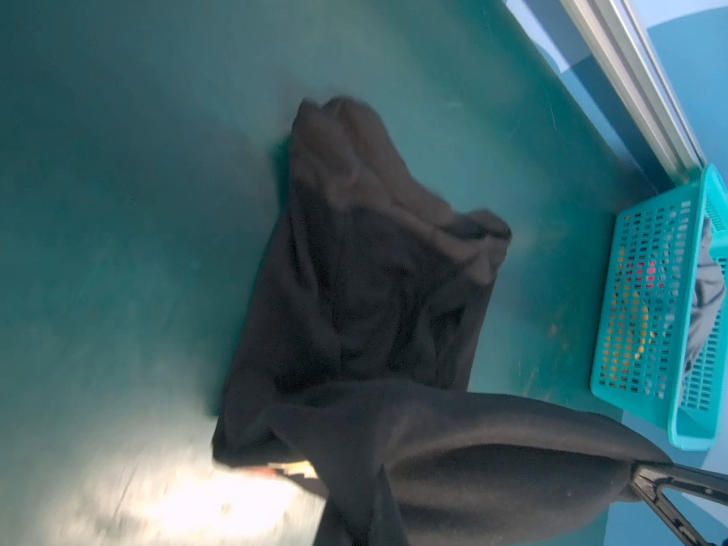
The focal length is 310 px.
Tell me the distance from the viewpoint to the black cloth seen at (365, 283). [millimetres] 242 millimetres
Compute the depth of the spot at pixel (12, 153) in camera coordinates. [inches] 5.7 inches
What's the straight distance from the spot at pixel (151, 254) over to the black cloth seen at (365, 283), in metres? 0.142 metres
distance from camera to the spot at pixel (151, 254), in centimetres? 17.6 centimetres
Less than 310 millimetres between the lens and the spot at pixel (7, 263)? Yes
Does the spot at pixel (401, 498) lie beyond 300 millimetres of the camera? No
